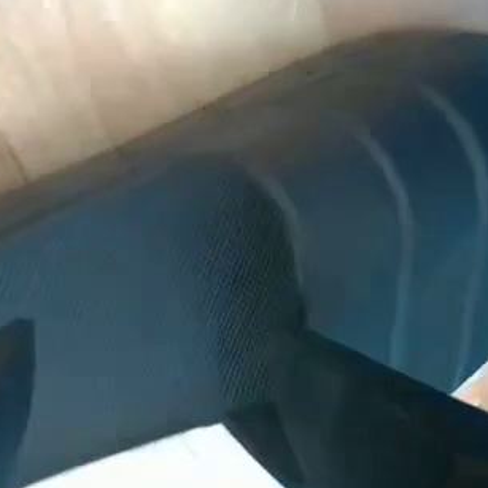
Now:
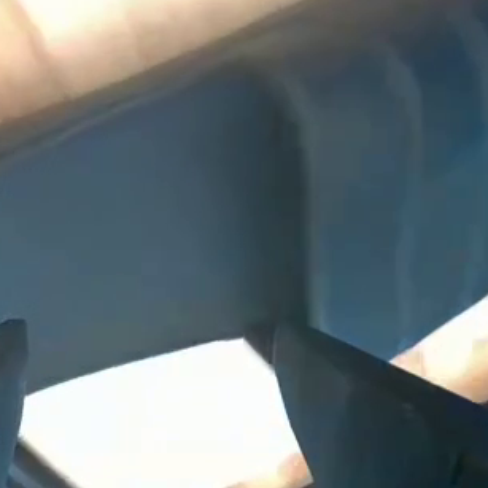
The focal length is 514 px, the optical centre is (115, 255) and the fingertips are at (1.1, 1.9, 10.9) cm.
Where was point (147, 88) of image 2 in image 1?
[116, 174]
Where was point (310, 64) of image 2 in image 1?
[288, 154]
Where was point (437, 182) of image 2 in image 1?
[431, 272]
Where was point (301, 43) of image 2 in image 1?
[274, 131]
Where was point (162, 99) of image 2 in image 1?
[132, 187]
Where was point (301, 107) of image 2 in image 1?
[283, 196]
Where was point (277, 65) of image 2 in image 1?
[252, 155]
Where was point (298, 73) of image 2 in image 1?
[276, 164]
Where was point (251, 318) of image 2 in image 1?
[233, 404]
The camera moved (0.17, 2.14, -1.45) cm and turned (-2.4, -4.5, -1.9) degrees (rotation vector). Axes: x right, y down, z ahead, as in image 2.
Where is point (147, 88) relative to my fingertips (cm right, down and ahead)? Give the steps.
In image 1: (116, 174)
Lens distortion: small
Without the rotation = (116, 174) rotated by (2.4, 4.5, 1.9) degrees = (160, 152)
Disparity in y = 152 − 88 = 64 px
Pixels from centre = 152 − 255 = -103 px
Depth = (focal length × move down − pixels from centre × move ahead) / disparity = (514 × 2.14 − (-103) × (-1.45)) / 64 = (1099.96 − 149.35) / 64 = 950.61 / 64 = 14.9 cm
Right of the camera = (x − centre x) × depth / focal length = (147 − 115) × 14.9 / 514 = 0.9 cm
Down from the camera = (y − centre y) × depth / focal length = (88 − 255) × 14.9 / 514 = -4.8 cm
Offset = (right, down, depth) − fingertips = (0.9, -4.8, 14.9) − (1.1, 1.9, 10.9) = (-0.2, -6.7, 4.0) cm
If I closed now, would that point be between the fingertips? no
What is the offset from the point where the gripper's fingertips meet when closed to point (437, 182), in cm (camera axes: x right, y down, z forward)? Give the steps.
In image 1: (431, 272)
Lens distortion: small
Without the rotation = (431, 272) rotated by (2.4, 4.5, 1.9) degrees = (489, 263)
Disparity in y = 263 − 182 = 81 px
Pixels from centre = 263 − 255 = 8 px
Depth = (focal length × move down − pixels from centre × move ahead) / disparity = (514 × 2.14 − 8 × (-1.45)) / 81 = (1099.96 − (-11.6)) / 81 = 1111.56 / 81 = 13.7 cm
Right of the camera = (x − centre x) × depth / focal length = (437 − 115) × 13.7 / 514 = 8.6 cm
Down from the camera = (y − centre y) × depth / focal length = (182 − 255) × 13.7 / 514 = -1.9 cm
Offset = (right, down, depth) − fingertips = (8.6, -1.9, 13.7) − (1.1, 1.9, 10.9) = (7.5, -3.8, 2.8) cm
If I closed now, would that point be between the fingertips? no
